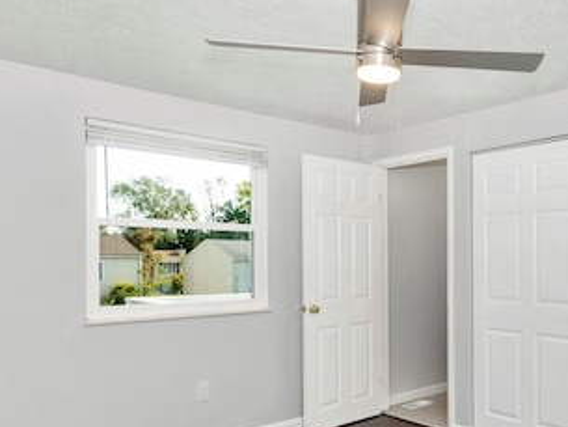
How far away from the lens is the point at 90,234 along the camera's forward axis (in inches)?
147

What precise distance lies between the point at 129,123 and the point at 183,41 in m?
0.98

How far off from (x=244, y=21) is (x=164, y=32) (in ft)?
1.48

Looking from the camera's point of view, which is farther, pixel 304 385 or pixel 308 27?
pixel 304 385

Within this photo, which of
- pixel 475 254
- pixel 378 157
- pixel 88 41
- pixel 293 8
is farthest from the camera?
pixel 378 157

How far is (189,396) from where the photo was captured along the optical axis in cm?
394

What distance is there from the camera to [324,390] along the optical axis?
4268 mm

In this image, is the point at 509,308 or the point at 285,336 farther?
the point at 285,336

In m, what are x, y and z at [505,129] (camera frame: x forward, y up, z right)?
(3.77, 0.57, 1.50)

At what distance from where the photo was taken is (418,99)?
377 cm

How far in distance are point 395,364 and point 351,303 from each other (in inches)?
35.4

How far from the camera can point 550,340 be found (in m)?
3.42

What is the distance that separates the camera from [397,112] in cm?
414

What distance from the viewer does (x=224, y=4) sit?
2584 millimetres

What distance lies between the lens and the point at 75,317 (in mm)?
3614

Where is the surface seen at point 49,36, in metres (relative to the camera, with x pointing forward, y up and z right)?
(3.14, 0.81, -1.06)

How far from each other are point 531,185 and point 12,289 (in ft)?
10.2

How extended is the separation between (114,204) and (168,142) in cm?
53

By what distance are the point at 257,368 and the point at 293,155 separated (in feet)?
5.29

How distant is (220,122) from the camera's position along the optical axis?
4.22 metres

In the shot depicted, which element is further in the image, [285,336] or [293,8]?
[285,336]

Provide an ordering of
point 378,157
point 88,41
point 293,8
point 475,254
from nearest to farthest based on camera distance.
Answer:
point 293,8, point 88,41, point 475,254, point 378,157

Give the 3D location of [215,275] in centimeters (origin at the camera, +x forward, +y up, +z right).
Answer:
(427, -45, -46)
